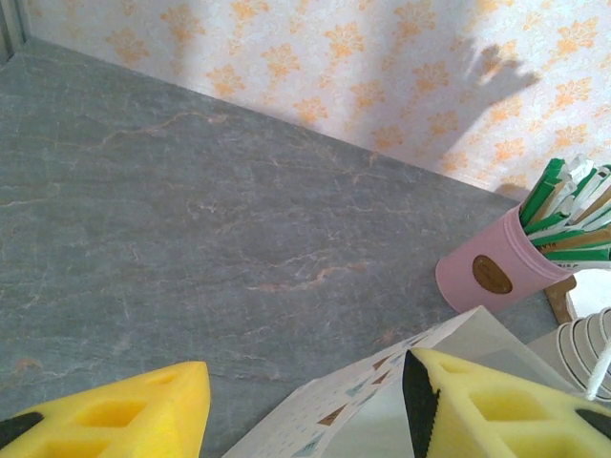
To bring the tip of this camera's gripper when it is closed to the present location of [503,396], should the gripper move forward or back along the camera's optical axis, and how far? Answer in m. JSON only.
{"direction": "back", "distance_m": 0.024}

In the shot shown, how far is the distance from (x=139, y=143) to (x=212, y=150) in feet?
0.32

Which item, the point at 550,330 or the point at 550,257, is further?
the point at 550,330

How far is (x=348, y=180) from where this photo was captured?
0.61 metres

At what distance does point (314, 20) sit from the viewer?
500 mm

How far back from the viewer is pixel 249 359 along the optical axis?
0.40 meters

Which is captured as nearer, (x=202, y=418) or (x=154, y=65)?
(x=202, y=418)

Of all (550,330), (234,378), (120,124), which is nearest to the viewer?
(234,378)

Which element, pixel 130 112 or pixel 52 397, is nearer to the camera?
pixel 52 397

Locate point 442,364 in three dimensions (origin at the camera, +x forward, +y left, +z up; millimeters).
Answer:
(82, -31, -29)

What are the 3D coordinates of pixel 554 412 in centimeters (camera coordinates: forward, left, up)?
(6.1, -4.1, -3.0)

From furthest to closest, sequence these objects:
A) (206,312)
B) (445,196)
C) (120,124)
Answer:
1. (445,196)
2. (120,124)
3. (206,312)

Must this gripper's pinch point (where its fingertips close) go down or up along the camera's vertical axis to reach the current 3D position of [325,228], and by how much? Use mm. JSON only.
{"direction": "up", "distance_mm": 37}

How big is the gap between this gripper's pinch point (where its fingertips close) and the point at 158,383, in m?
0.04

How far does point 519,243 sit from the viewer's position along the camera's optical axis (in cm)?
43.7

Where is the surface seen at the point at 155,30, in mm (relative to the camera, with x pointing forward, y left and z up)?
(516, 202, 277)

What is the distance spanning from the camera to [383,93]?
1.912 ft

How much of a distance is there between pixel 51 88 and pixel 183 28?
192 millimetres

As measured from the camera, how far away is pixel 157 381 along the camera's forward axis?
0.08 meters

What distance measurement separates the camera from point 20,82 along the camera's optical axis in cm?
47.6

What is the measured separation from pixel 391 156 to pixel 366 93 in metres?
0.15

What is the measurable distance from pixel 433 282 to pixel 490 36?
35.2 centimetres

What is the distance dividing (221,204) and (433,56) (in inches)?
14.42

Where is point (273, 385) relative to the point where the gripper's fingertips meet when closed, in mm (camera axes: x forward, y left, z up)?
(297, 30, -127)

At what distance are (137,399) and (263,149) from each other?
52.9 cm

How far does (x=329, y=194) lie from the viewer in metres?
0.57

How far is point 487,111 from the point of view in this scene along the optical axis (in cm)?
60.3
